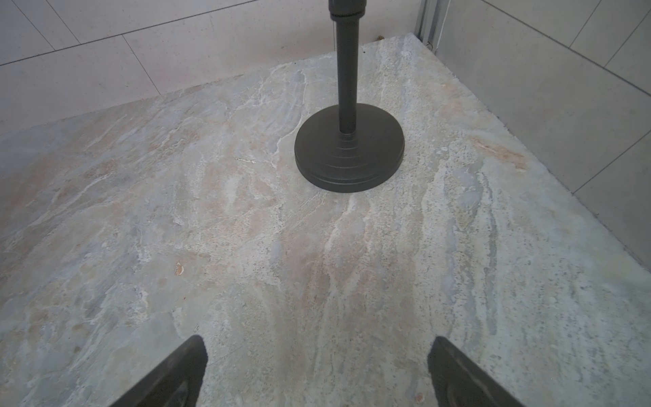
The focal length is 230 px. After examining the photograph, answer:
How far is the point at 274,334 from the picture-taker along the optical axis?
0.163m

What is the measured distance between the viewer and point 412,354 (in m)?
0.146

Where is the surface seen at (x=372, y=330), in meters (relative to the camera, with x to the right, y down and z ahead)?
(0.039, 0.073, 0.156)

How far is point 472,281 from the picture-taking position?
0.164 metres

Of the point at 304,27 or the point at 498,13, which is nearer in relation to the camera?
the point at 498,13

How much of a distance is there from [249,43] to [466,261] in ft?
1.355

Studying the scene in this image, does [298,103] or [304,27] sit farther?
[304,27]

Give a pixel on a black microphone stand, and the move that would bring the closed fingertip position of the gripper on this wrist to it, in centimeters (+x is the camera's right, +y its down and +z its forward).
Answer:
(348, 151), offset (3.2, -10.9, 12.7)

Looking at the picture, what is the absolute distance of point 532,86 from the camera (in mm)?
250

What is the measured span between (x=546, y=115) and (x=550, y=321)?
21.1 cm

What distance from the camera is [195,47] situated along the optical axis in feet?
1.164

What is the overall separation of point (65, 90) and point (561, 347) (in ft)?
2.067

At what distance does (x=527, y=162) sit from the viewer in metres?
0.210

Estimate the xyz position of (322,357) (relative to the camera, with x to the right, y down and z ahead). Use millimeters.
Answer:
(5, 88, 152)

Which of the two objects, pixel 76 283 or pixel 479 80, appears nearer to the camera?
pixel 76 283

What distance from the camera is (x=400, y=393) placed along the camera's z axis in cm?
13.7

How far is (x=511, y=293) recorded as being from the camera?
0.515 feet

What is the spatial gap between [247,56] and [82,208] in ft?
1.002
